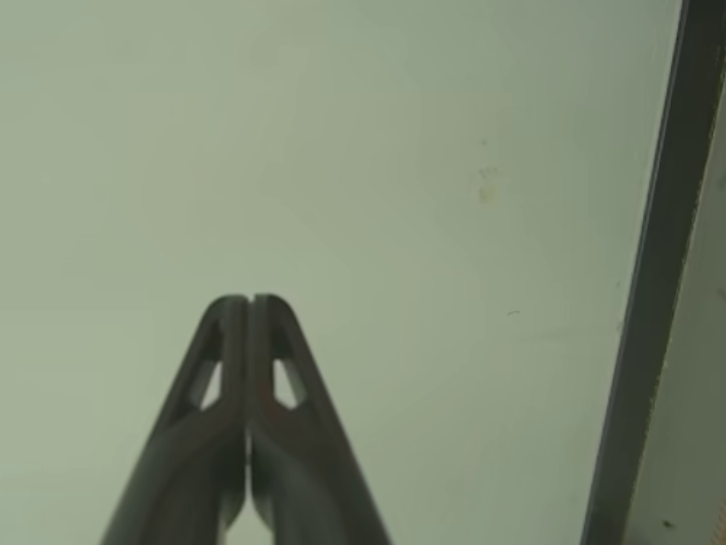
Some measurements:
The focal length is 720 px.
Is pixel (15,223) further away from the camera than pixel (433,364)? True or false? False
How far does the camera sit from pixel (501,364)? 72.5 cm
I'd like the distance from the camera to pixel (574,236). 68.6 cm
